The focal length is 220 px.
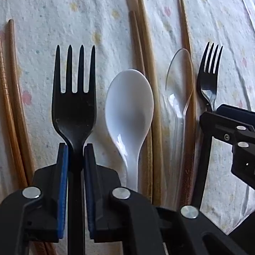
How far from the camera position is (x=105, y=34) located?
0.160 metres

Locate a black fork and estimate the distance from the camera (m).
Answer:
(74,111), 0.123 m

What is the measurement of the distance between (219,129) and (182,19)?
0.348 feet

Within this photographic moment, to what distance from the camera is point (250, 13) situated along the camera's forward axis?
23.5 cm

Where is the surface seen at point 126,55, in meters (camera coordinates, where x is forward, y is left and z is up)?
(0.167, 0.000, 0.057)

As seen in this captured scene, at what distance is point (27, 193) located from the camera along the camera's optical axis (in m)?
0.078

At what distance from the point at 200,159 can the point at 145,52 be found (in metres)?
0.111

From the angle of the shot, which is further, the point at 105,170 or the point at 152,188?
the point at 152,188

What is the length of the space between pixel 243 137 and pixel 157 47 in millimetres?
101

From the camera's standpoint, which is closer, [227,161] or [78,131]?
[78,131]

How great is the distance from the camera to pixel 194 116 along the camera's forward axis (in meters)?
0.194

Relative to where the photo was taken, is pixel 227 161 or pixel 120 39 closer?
pixel 120 39

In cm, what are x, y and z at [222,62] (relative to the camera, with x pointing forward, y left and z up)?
(21.0, -10.3, 6.3)

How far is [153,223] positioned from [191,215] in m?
0.014

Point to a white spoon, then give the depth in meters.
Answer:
(128, 109), 0.159 meters

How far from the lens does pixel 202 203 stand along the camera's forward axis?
0.210m

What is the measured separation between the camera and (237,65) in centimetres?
22.0

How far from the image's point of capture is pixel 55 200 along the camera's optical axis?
7.8cm

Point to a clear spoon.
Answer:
(178,84)

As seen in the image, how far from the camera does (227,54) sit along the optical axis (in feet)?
0.700
